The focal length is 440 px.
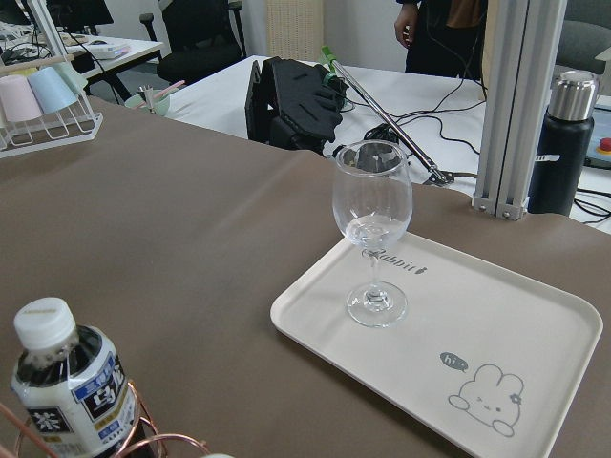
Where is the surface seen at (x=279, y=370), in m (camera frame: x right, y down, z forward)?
(-0.029, 0.150, 0.464)

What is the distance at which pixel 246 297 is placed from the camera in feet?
1.817

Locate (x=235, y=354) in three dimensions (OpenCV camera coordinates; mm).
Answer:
(-79, 140, 488)

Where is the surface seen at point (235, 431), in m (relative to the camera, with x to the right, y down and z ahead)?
(-0.067, 0.193, 0.417)

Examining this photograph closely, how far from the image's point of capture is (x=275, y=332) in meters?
0.504

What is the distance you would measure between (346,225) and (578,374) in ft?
0.834

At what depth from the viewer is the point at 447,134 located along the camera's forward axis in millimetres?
1030

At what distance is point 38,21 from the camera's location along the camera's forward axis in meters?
1.096

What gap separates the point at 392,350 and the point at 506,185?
27.4 cm

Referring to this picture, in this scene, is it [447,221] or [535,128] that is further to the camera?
[447,221]

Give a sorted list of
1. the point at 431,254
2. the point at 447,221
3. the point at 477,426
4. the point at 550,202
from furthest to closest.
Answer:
1. the point at 550,202
2. the point at 447,221
3. the point at 431,254
4. the point at 477,426

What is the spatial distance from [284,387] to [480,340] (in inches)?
8.18

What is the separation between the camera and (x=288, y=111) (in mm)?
893

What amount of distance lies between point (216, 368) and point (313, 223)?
0.855 feet

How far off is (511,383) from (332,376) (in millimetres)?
170

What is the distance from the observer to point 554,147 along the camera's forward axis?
2.135ft

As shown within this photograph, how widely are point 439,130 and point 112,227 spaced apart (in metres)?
0.748

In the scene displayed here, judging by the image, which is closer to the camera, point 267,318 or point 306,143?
point 267,318

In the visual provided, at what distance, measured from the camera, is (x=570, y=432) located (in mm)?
375

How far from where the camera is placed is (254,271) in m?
0.589

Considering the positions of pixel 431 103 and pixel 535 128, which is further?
pixel 431 103

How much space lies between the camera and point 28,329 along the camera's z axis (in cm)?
26.1

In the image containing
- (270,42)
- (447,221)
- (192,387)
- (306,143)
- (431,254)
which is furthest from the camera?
(270,42)
